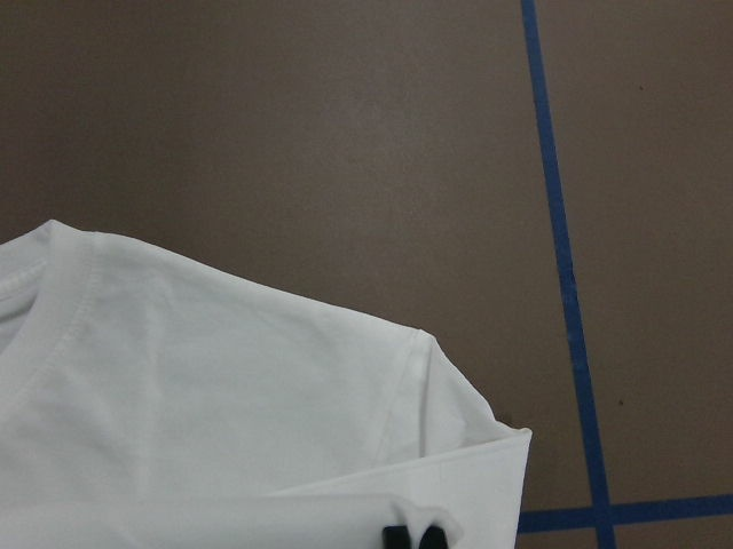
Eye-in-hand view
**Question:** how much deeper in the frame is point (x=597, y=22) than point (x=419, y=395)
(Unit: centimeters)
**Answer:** Just about 10.4 centimetres.

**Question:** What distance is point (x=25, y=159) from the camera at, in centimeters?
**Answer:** About 28.4 centimetres from the camera.

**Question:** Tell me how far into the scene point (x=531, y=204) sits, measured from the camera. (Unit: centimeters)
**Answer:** That's 32.2 centimetres.

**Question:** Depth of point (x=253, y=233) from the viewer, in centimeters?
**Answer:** Roughly 29.0 centimetres from the viewpoint.

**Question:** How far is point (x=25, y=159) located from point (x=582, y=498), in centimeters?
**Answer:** It comes to 34.6 centimetres.

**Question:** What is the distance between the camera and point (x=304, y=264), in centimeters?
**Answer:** That's 28.9 centimetres.

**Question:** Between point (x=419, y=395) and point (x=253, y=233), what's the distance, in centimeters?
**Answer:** I'd say 12.4 centimetres.

